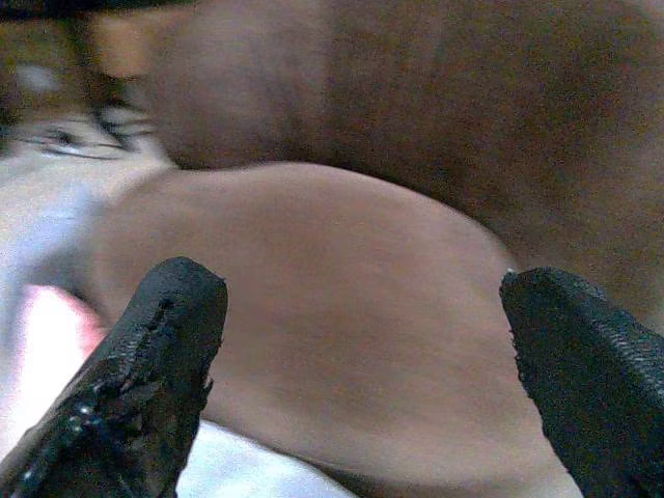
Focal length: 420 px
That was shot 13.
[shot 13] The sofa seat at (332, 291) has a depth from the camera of 48.3 centimetres.
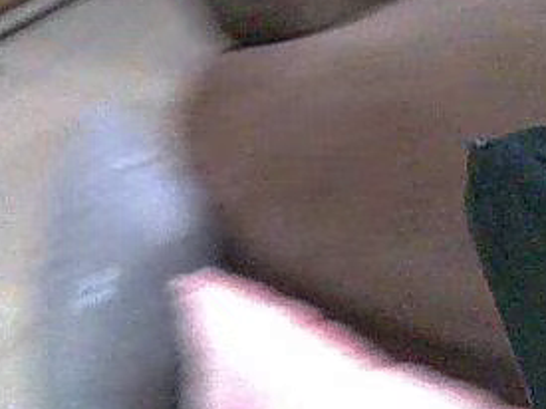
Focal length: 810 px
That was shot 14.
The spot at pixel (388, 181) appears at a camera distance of 59.8 centimetres.
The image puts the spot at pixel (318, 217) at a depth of 60.5 centimetres.
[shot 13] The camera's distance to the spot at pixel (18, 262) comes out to 57.0 centimetres.
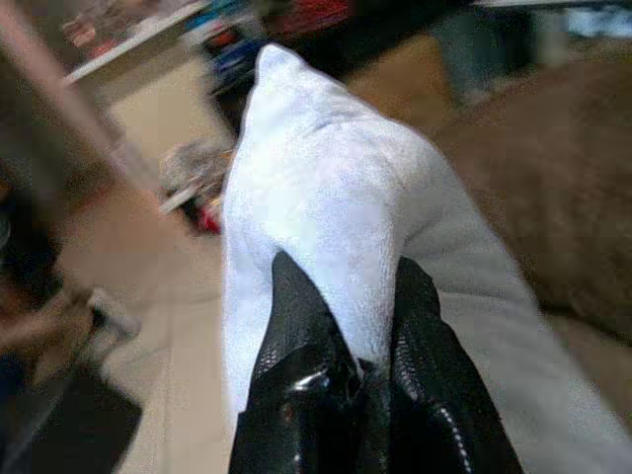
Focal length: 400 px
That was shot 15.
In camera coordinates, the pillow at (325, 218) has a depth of 7.3 centimetres.
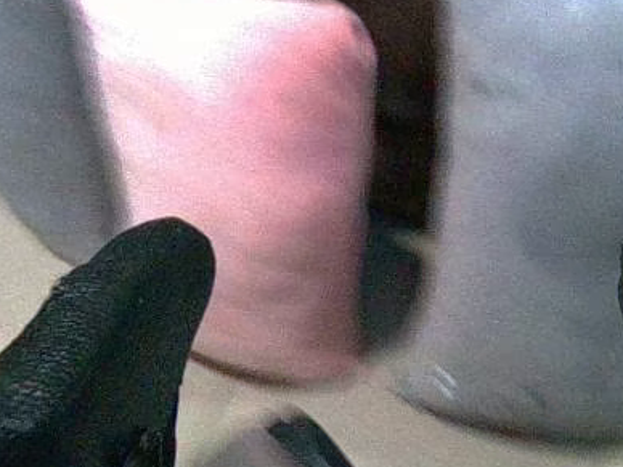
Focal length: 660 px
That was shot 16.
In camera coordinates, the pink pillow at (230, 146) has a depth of 47.6 centimetres.
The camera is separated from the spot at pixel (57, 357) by 6.6 centimetres.
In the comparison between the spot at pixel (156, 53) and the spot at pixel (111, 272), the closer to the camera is the spot at pixel (111, 272).
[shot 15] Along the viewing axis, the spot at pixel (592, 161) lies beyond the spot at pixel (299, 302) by 41.7 centimetres.
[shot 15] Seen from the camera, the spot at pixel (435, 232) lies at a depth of 11.5 centimetres.
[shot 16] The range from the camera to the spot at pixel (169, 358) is 8.6 centimetres.
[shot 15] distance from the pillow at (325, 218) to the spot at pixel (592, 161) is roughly 53.2 centimetres
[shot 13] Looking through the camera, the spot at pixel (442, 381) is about 41.7 centimetres away.
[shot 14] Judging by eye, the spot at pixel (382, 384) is 52.3 centimetres from the camera.
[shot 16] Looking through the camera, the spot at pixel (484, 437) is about 61.8 centimetres away.
